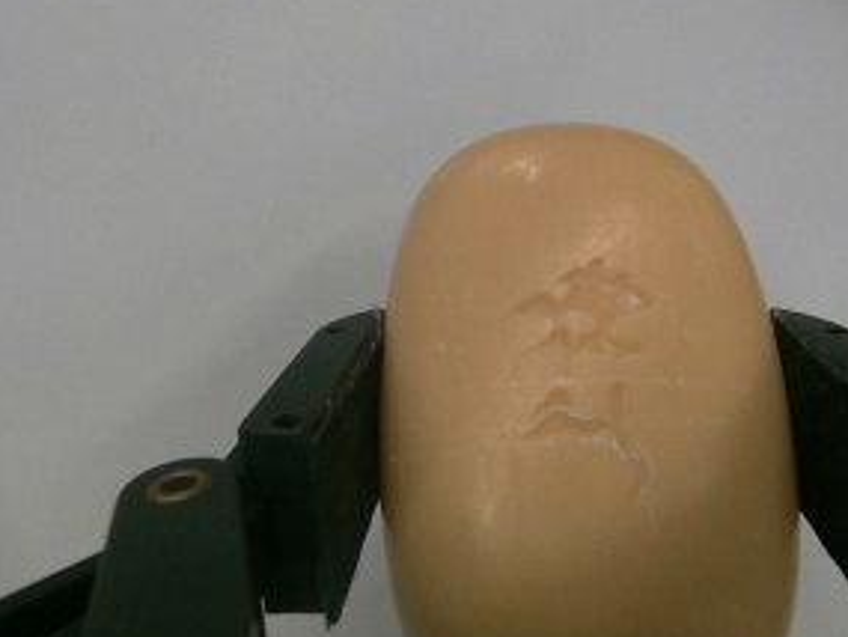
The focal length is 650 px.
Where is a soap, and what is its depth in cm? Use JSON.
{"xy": [590, 498], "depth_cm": 7.2}
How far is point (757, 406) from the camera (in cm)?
8.1
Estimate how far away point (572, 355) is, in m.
0.079
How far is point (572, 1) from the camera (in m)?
0.230
